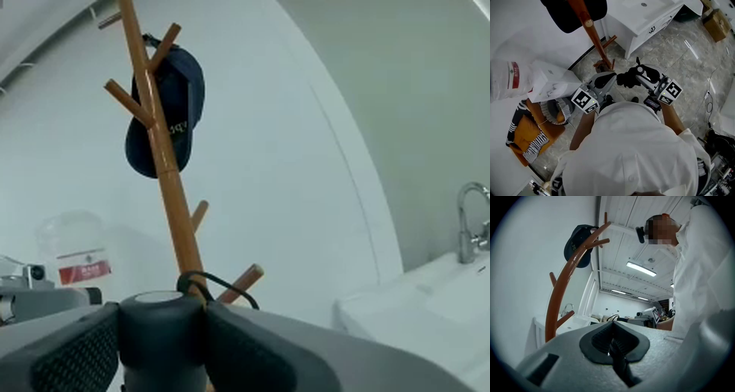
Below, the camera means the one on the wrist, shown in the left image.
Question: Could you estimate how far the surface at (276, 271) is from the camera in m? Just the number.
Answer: 0.821

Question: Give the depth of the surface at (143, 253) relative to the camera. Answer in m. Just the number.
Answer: 0.853

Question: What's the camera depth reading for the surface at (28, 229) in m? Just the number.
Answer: 0.907

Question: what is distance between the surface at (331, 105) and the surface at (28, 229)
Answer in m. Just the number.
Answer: 1.644

